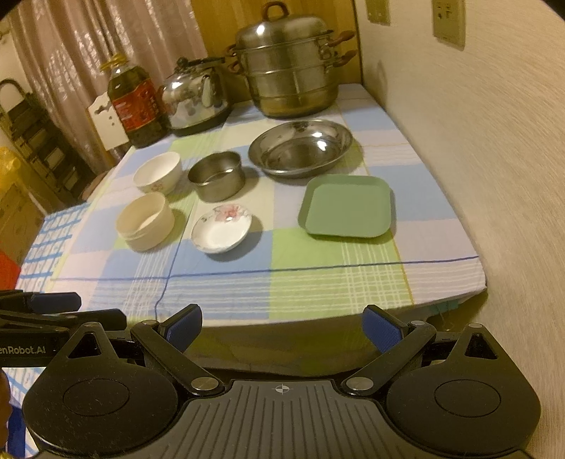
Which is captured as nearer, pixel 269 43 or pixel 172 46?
pixel 269 43

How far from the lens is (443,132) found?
1.142 feet

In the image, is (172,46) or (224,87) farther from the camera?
(172,46)

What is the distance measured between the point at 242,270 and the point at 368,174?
0.910ft

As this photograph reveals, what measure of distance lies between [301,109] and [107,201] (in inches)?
22.83

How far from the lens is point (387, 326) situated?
9.7cm

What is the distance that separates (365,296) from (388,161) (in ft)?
0.950

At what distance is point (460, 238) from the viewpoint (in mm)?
316

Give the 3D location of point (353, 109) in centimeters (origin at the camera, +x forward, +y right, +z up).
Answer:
(63.4, 20.0, 36.2)

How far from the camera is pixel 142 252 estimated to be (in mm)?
443

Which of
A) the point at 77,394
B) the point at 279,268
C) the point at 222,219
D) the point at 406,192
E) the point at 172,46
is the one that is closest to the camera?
the point at 77,394

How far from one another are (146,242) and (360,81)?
844mm

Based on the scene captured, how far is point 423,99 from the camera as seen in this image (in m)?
0.384

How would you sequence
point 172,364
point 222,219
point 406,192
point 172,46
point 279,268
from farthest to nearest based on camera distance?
point 172,46, point 222,219, point 406,192, point 279,268, point 172,364

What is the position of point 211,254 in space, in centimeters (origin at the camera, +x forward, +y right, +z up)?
(40.3, -10.7, -1.9)

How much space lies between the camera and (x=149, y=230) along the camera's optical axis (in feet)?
1.397

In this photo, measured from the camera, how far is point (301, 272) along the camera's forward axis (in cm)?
34.5

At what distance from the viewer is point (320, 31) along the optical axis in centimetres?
49.0

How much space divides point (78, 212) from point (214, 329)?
1.437 m

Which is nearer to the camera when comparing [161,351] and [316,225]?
[161,351]

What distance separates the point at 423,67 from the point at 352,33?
0.256m

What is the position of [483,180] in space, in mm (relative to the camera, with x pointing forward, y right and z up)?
(262, 266, 80)

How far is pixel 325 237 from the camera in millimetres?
374
